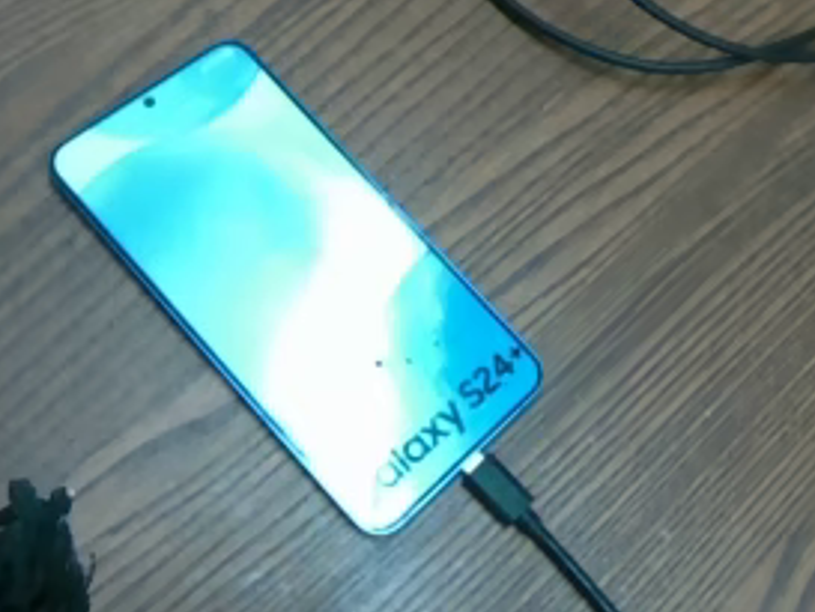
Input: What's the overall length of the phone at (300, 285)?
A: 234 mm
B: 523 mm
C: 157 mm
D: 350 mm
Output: C
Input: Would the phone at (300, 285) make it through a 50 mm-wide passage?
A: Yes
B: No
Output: B
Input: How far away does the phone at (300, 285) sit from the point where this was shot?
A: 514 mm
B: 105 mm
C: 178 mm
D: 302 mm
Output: D
